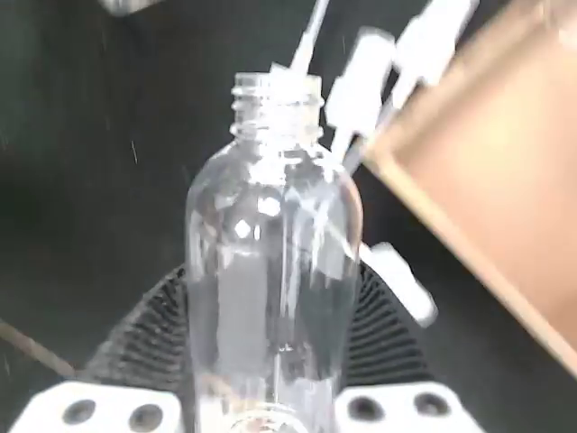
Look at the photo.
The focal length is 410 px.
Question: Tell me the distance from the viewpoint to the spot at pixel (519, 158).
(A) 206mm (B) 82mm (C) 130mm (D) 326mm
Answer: A

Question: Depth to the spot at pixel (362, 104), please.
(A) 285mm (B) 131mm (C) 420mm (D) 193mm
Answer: D

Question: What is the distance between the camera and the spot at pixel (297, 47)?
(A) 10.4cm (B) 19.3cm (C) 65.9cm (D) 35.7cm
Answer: B

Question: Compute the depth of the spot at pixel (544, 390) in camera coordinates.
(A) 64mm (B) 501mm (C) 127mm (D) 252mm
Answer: D

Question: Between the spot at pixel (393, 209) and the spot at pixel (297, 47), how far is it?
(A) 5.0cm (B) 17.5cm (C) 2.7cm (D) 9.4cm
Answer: D

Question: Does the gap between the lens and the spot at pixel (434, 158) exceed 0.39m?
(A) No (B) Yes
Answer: A

